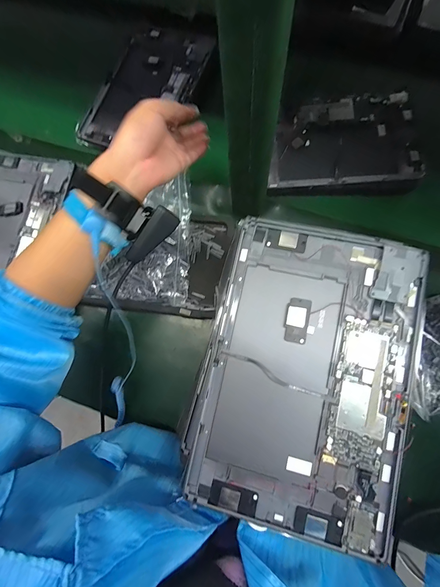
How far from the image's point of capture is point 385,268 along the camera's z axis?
0.242 meters

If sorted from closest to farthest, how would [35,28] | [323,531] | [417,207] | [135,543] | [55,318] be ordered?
[135,543], [323,531], [55,318], [417,207], [35,28]

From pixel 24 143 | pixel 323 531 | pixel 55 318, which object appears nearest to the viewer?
pixel 323 531

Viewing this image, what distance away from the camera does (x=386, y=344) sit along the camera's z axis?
23.6 centimetres

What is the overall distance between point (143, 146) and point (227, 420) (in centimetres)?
27.1

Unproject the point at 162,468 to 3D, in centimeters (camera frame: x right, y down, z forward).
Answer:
(-6.2, 18.7, 29.3)

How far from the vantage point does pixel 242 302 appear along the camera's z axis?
0.260 metres

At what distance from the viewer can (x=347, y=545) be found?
217mm

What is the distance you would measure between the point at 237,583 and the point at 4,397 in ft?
0.751

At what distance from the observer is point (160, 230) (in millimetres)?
302

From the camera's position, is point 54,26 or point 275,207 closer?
point 275,207

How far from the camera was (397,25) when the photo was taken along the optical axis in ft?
1.543

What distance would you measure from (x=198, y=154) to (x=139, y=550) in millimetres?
381

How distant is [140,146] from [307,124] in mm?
308

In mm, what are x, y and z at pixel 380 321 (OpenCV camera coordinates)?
(141, 25, 240)

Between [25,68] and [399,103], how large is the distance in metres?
0.736

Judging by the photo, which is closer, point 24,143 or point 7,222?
point 7,222

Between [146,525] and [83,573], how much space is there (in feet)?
0.126

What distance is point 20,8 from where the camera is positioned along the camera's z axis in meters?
0.528

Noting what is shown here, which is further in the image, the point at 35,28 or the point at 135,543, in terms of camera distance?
the point at 35,28

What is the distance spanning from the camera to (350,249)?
0.254 m

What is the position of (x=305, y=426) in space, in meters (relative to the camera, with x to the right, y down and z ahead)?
(0.074, 0.115, 0.237)

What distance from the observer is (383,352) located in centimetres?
23.5
